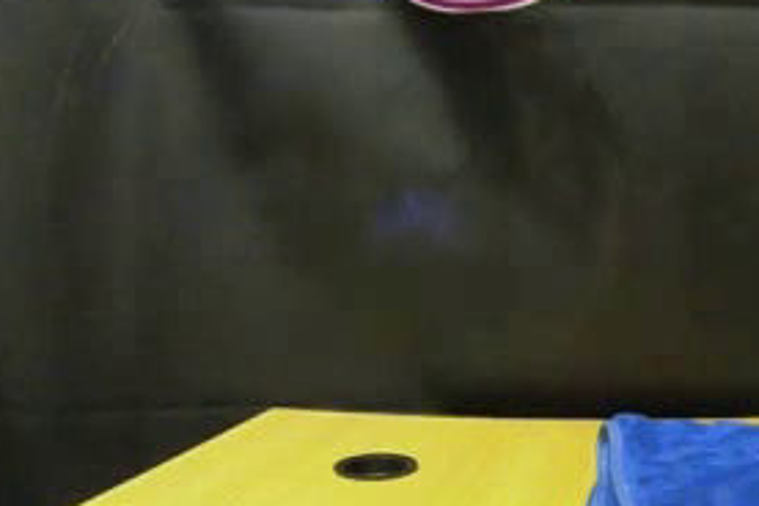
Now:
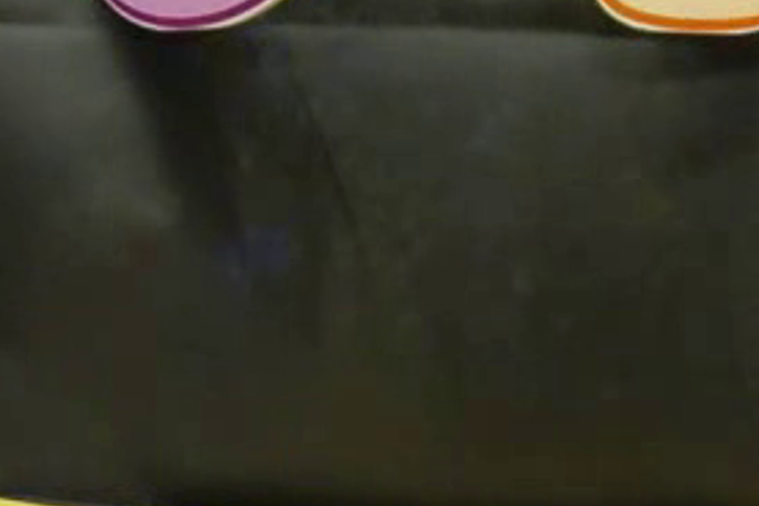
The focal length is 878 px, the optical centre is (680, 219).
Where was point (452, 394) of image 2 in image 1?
[700, 295]
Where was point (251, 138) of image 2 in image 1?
[533, 97]
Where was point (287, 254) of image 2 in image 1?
[567, 187]
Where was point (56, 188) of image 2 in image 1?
[359, 142]
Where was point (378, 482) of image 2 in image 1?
[635, 370]
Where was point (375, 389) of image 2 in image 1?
[637, 292]
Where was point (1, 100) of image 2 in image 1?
[302, 72]
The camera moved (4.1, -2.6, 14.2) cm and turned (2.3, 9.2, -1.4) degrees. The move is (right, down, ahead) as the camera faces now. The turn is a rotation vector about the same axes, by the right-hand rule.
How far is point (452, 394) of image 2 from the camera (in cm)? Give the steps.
Match in image 1: (700, 295)
Lens distortion: too large to triangulate
Depth by eye ≈ 47.7 cm
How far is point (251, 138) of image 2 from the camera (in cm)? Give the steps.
Match in image 1: (533, 97)
Lens distortion: too large to triangulate
Depth by eye ≈ 44.6 cm
